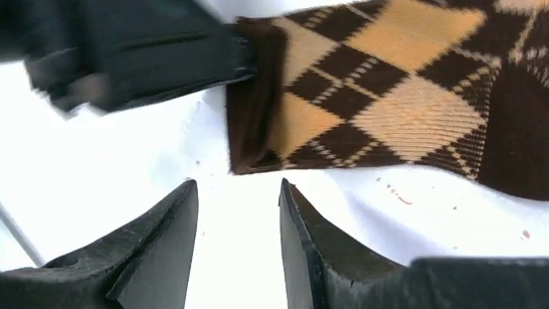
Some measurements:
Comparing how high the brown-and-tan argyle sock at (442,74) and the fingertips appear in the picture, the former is higher.
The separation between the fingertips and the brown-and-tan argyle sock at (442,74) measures 4 inches.
